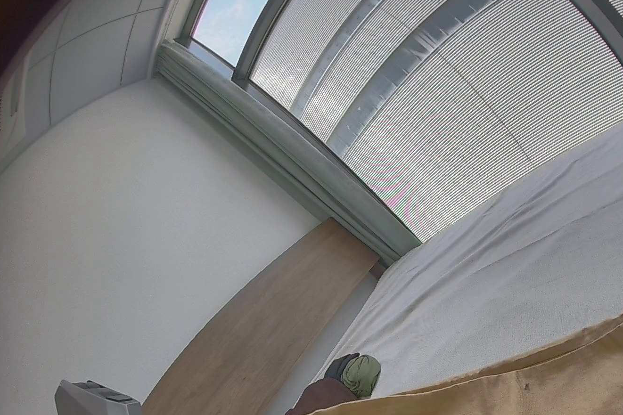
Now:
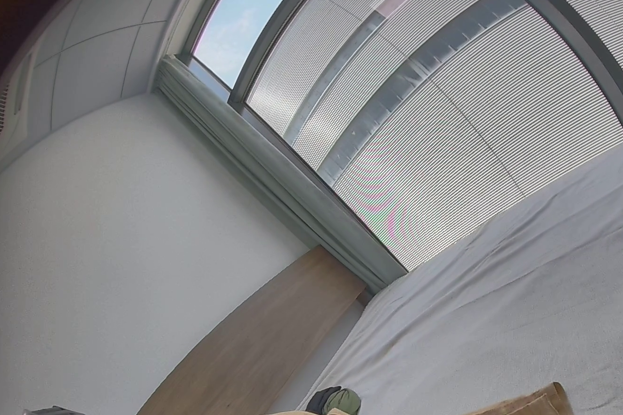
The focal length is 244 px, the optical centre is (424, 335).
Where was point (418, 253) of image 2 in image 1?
[430, 226]
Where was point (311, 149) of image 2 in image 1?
[317, 126]
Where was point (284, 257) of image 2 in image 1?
[295, 231]
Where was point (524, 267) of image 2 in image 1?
[549, 227]
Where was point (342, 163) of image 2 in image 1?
[349, 139]
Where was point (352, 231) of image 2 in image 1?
[364, 202]
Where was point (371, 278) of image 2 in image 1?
[384, 250]
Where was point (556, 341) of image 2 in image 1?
[589, 292]
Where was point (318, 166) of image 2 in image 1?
[325, 141]
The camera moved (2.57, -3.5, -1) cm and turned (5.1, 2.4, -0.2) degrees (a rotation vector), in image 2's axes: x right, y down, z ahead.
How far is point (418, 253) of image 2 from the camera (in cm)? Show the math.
In image 1: (430, 226)
Lens distortion: too large to triangulate
Depth ~ 133.9 cm
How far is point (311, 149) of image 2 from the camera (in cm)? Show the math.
In image 1: (317, 126)
Lens distortion: too large to triangulate
Depth ~ 109.4 cm
